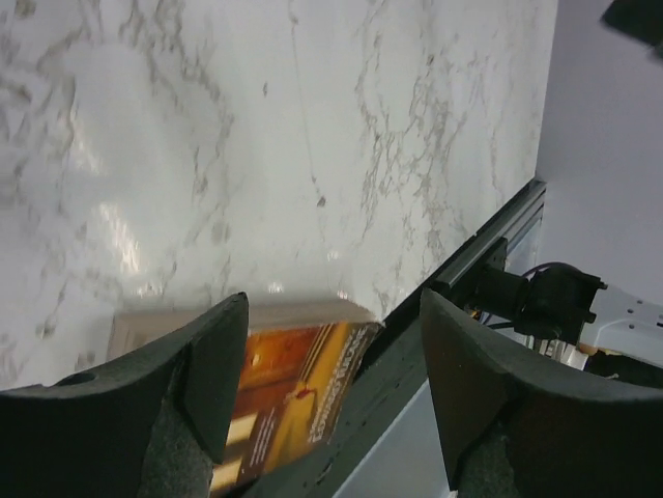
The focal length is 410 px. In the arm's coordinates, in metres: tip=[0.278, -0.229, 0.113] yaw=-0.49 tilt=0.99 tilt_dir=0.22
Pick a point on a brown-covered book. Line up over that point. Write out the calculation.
Brown-covered book: pixel (307, 347)
Going straight down, the gripper lands at: (182, 245)
Error right in the picture ≈ 0.069 m
Error up in the picture ≈ -0.085 m
Picture right, in the arm's axes = (cos(yaw), sin(yaw)) = (cos(-0.49), sin(-0.49)) = (0.882, -0.471)
Picture up, in the arm's axes = (-sin(yaw), cos(yaw)) = (0.471, 0.882)
Move = error right · picture right + error up · picture up = 0.069 · (0.882, -0.471) + (-0.085) · (0.471, 0.882) = (0.021, -0.107) m
Goal = tip + move = (0.278, -0.229) + (0.021, -0.107) = (0.299, -0.336) m
Length of the move = √(0.021² + (-0.107)²) = 0.109 m
Lined up before the move (within 0.02 m)? 0.109 ≥ 0.02, so no
